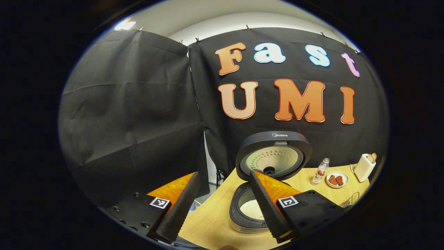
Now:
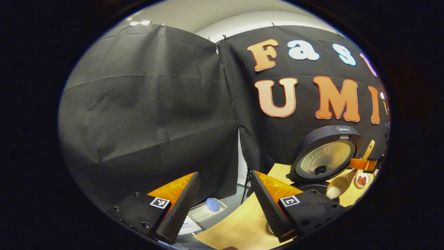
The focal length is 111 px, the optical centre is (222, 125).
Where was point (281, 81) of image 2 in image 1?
[242, 85]
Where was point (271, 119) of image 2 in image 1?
[233, 121]
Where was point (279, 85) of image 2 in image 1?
[240, 88]
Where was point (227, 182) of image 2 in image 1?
hidden
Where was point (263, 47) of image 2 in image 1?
[230, 51]
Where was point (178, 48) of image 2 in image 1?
[148, 54]
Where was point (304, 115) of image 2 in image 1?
[264, 117]
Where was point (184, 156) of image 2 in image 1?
[151, 158]
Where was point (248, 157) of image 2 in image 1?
[215, 157]
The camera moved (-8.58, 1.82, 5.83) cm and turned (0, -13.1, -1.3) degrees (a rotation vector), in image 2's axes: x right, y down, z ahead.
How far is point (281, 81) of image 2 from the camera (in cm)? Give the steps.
Match in image 1: (242, 85)
Lens distortion: too large to triangulate
Estimated depth ≈ 64.6 cm
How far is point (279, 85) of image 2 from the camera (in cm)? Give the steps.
Match in image 1: (240, 88)
Lens distortion: too large to triangulate
Estimated depth ≈ 67.0 cm
